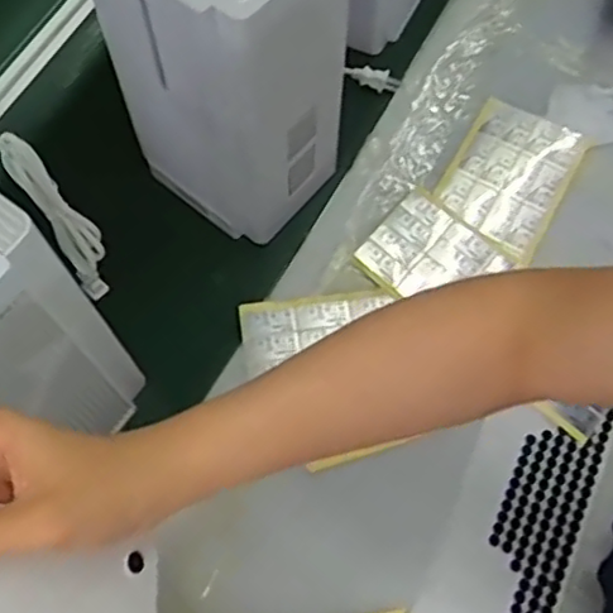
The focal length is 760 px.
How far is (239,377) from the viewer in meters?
0.76

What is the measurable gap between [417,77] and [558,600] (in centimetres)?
56.5

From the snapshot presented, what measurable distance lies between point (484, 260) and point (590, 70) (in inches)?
10.89

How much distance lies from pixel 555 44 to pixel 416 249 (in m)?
0.32

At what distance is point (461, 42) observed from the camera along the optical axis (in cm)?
90.0

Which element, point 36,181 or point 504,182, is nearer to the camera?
point 36,181

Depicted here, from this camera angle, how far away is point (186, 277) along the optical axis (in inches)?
31.88

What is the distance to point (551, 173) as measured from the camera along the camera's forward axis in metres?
0.84

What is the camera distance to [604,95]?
2.882ft

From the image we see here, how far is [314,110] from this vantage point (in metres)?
0.68

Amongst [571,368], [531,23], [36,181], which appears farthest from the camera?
[531,23]

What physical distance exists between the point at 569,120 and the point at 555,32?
0.12 meters

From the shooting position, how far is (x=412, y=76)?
3.077ft

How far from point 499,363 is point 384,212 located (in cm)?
43.7

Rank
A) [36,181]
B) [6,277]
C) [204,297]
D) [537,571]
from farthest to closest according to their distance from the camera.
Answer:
[204,297] > [537,571] > [36,181] > [6,277]

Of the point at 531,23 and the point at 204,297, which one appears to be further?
the point at 531,23

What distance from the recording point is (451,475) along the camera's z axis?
2.411ft

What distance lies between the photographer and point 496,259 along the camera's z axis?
819 millimetres

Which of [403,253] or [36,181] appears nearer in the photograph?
[36,181]

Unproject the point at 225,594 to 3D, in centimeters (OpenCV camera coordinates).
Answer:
(-7.6, 26.0, 73.0)

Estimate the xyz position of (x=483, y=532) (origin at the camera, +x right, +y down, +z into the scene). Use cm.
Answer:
(15.5, 19.8, 72.6)

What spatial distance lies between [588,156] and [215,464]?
2.095 feet

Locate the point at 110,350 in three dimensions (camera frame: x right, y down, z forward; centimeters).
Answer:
(-17.1, 3.8, 66.3)
